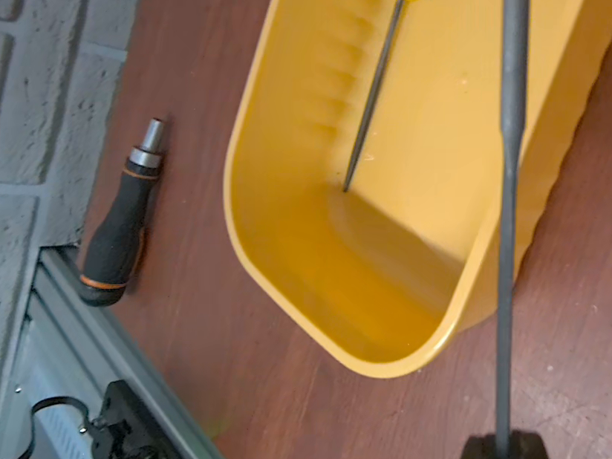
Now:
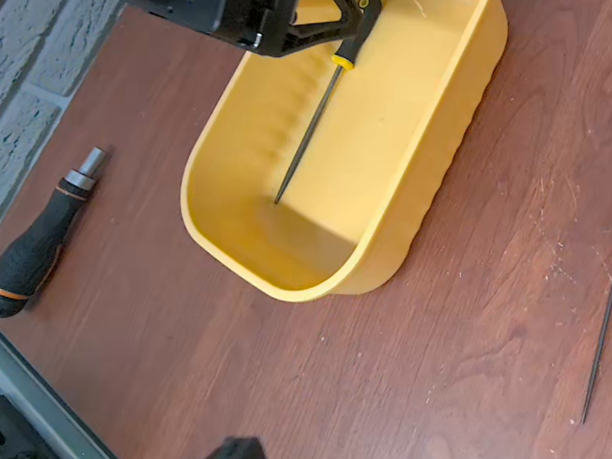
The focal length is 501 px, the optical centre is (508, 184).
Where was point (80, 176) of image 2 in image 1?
[144, 154]
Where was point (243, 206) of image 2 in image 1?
[304, 203]
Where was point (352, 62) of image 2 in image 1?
out of view
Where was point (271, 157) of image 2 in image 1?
[330, 133]
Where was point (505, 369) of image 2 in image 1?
out of view
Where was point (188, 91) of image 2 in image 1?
[234, 41]
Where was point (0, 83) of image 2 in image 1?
[56, 47]
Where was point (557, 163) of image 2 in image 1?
out of view
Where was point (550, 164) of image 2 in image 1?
out of view
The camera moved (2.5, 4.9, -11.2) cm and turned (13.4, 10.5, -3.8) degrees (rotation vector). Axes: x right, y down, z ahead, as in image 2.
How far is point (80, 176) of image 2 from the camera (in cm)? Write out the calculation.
Match in image 1: (144, 154)
Lens distortion: small
Without the rotation = (144, 154) rotated by (-13.4, -10.5, 3.8) degrees = (-25, 245)
Shift in x = -25 − 80 = -105 px
Pixels from centre = -25 − 508 = -533 px
Depth = (focal length × move right − pixels from centre × move ahead) ÷ shift = (501 × 2.5 − (-533) × (-11.2)) ÷ (-105) = (1252.5 − 5969.6) ÷ (-105) = -4717.1 ÷ (-105) = 44.9 cm
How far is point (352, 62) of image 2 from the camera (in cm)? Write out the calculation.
Match in image 1: out of view, so can't triangulate
Depth ≈ 39.2 cm
